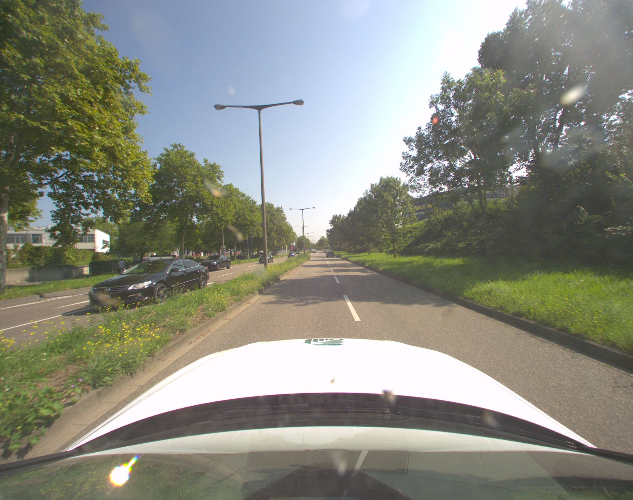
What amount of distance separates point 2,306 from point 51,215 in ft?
28.3

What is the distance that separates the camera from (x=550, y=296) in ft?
17.1

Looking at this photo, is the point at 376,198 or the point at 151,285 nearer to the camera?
the point at 151,285

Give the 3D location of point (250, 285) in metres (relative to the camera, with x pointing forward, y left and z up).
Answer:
(8.21, 2.43, -1.24)

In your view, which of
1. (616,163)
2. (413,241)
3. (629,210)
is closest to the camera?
(629,210)

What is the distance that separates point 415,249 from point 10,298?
1145 inches

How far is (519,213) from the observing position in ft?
46.8

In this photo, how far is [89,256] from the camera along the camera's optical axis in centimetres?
3460

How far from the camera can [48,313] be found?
697 centimetres

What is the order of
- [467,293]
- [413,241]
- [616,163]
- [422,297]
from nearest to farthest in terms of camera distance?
[467,293]
[422,297]
[616,163]
[413,241]

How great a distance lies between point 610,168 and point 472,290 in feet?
31.4

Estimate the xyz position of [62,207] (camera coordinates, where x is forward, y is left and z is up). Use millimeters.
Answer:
(14643, 15955, 2509)

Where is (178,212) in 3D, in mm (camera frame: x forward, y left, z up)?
(26425, 15933, 4033)

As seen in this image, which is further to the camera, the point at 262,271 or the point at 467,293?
the point at 262,271

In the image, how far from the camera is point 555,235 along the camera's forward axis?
11.1 metres

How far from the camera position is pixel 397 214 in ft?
76.4

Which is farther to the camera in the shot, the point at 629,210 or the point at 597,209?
the point at 597,209

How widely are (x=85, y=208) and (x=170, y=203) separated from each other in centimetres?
776

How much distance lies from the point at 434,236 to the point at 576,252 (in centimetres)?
1806

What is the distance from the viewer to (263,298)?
25.2 ft

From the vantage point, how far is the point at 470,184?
35.7 ft

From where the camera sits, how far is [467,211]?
2078cm

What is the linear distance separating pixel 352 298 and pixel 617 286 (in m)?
6.35
